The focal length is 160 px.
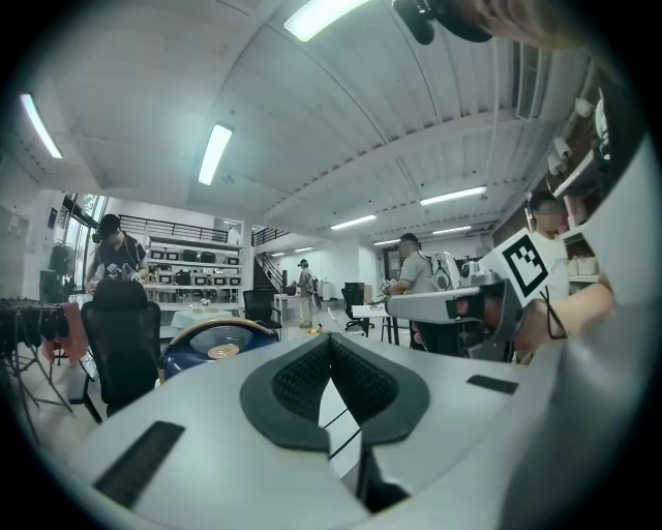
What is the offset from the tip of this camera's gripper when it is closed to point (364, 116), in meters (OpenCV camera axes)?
(0.374, -1.615, 1.209)

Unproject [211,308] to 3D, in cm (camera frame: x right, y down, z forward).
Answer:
(-186.1, 77.7, 206.3)

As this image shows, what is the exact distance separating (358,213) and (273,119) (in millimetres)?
3029

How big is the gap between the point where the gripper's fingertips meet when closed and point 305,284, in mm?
3502

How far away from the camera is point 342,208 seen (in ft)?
12.062

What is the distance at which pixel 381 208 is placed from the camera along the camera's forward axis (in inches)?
144.28

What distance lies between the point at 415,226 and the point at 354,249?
88.93 inches

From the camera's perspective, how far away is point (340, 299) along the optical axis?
5551 millimetres

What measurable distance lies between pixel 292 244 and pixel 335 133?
4.479 m

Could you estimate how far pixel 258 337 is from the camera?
0.315m

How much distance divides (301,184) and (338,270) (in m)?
3.527

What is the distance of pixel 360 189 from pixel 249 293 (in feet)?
9.139

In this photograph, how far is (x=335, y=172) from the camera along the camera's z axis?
2286 millimetres

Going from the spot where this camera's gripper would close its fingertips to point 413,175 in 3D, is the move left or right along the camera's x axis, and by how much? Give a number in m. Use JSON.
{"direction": "right", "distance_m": 1.437}

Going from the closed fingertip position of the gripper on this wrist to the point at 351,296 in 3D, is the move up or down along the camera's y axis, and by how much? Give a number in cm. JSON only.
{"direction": "down", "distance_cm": 70.6}

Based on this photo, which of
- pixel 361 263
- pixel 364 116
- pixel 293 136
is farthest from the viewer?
pixel 361 263

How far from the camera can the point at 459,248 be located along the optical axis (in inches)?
183.76

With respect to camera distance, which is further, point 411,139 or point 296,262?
point 296,262

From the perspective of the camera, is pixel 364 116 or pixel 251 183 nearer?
pixel 364 116

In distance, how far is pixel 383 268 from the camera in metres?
6.057

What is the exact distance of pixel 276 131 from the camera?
1485 mm

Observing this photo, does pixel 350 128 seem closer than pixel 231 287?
Yes

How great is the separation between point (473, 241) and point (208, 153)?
23.770 feet

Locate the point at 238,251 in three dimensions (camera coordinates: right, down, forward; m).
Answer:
(-2.078, -0.203, 3.269)

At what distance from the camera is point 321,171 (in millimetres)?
2305

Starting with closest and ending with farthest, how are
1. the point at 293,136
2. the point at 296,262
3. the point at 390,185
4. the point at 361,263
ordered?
the point at 293,136
the point at 390,185
the point at 361,263
the point at 296,262

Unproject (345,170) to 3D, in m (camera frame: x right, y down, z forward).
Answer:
(0.252, -1.367, 2.180)
